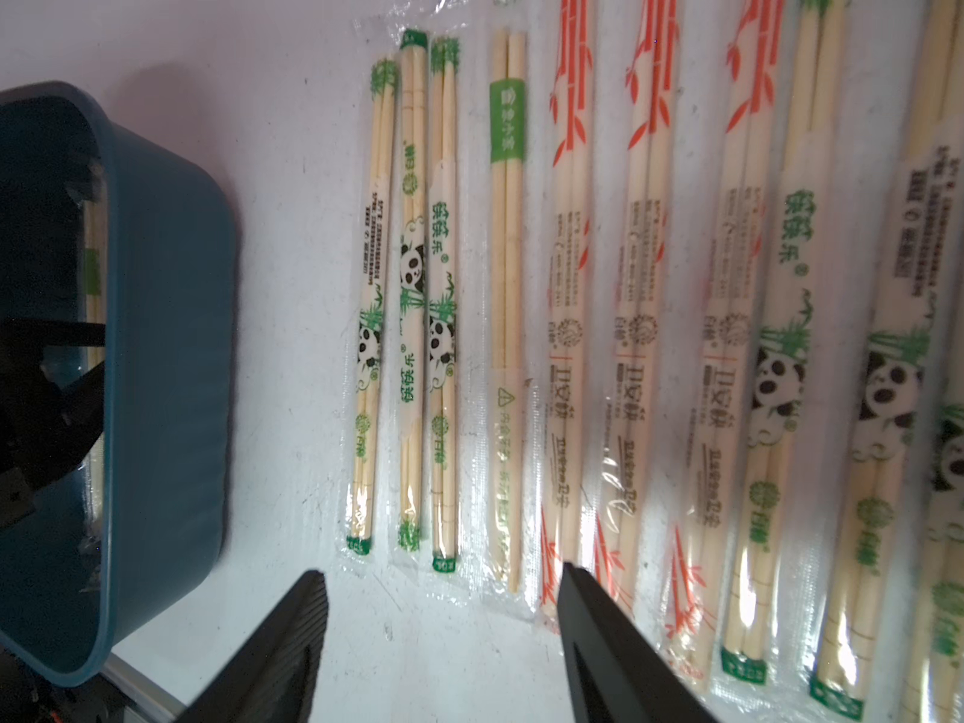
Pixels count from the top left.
The vertical component of the teal storage box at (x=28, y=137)'s offset from the gripper axis, in the wrist image, is 9.1 cm up.
The distance from the camera to the teal storage box is 20.0 cm.
Measured against the claw, the teal storage box lies left.
